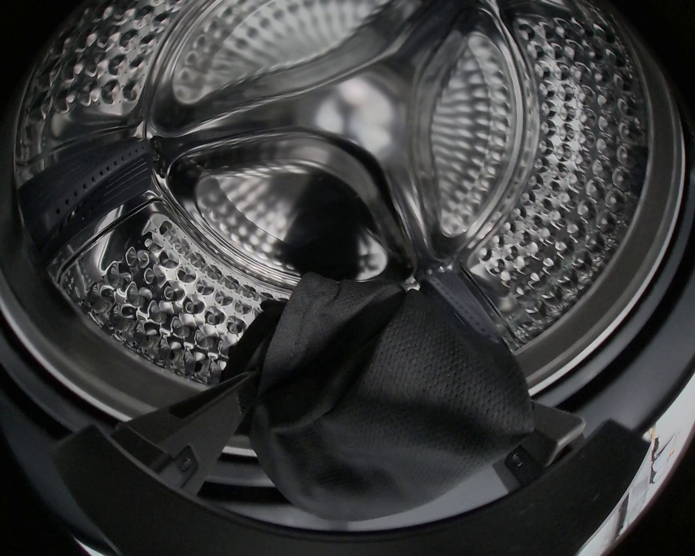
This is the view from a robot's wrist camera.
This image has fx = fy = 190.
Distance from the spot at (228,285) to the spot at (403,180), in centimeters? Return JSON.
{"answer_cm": 23.7}
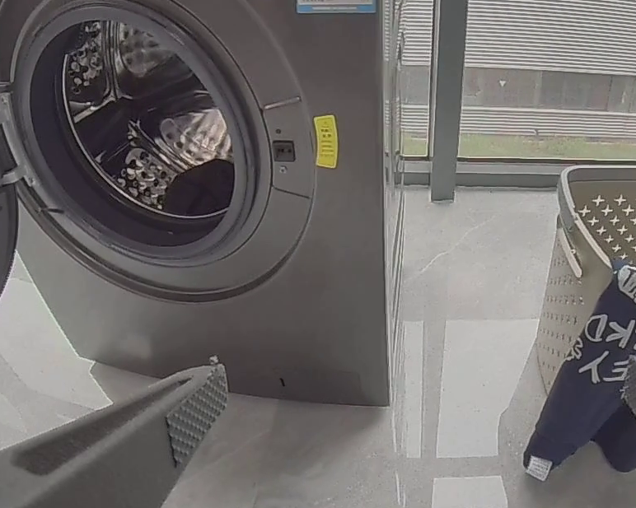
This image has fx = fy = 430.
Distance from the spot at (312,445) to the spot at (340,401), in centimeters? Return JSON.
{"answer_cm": 8.2}
